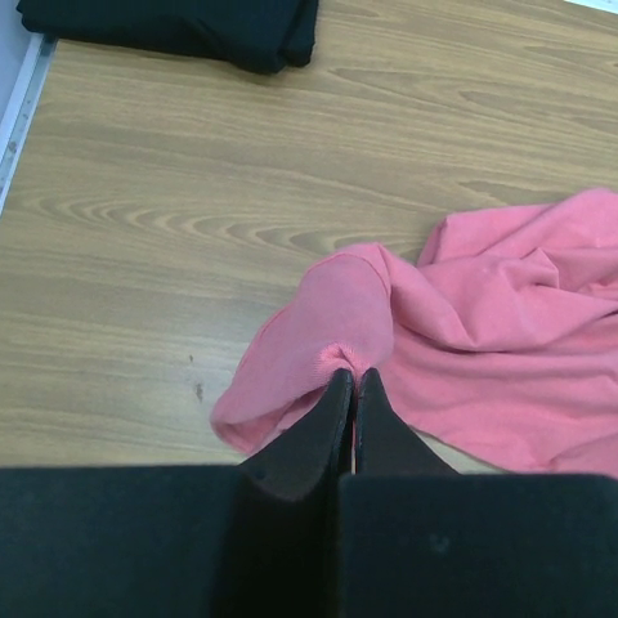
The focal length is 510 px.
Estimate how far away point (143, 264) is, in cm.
38.9
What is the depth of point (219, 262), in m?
0.40
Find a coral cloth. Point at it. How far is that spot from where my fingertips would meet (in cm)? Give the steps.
Where the fingertips would meet: at (357, 378), depth: about 14.9 cm
Coral cloth: at (595, 331), depth: about 41.8 cm
Ahead = object depth - fingertip depth = 41.8 - 14.9 = 26.9 cm
Right of the fingertips: about 18.6 cm
Down from the fingertips: about -0.5 cm
Straight-line distance = sqrt(ahead^2 + right^2 + down^2) = sqrt(26.9^2 + 18.6^2 + (-0.5)^2) = 32.7 cm
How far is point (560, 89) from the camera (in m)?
0.49
